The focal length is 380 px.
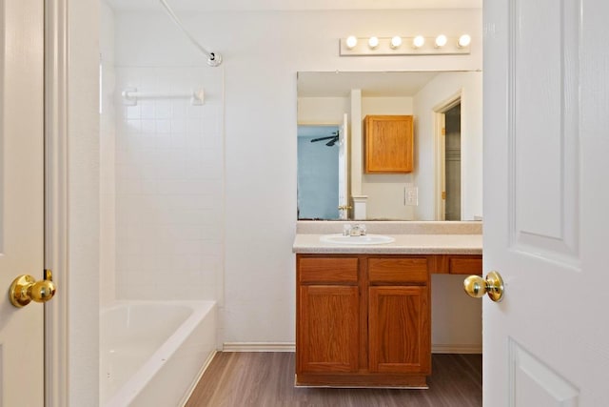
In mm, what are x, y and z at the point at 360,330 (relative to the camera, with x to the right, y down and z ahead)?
(312, 708, 2127)

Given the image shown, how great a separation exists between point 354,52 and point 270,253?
1.54 m

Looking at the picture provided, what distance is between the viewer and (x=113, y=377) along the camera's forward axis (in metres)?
2.31

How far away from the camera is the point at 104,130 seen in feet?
8.48

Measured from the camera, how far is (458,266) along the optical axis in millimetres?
2107

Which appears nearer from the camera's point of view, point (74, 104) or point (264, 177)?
point (74, 104)

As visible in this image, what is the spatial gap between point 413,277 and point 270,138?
1.37 m

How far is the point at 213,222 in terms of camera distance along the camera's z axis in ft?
8.99

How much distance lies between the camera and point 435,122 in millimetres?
2645

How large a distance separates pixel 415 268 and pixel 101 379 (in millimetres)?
1972

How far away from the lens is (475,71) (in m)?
2.66

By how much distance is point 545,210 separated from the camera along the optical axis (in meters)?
0.67

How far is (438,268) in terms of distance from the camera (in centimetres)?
212

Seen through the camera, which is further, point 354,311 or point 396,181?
point 396,181

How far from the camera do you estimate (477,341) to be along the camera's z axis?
2719mm

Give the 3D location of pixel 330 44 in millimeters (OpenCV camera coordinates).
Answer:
(187, -1137, 2719)

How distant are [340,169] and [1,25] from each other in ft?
7.02

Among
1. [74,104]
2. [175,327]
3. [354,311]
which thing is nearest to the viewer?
[74,104]

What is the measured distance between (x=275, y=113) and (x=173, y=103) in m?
0.74

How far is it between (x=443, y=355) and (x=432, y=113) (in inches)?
66.9

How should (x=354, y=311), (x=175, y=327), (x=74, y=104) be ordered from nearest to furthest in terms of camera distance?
(x=74, y=104) < (x=354, y=311) < (x=175, y=327)

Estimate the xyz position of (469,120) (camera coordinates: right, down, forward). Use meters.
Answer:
(1.14, -0.57, 2.62)

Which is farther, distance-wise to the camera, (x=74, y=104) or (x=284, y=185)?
(x=284, y=185)
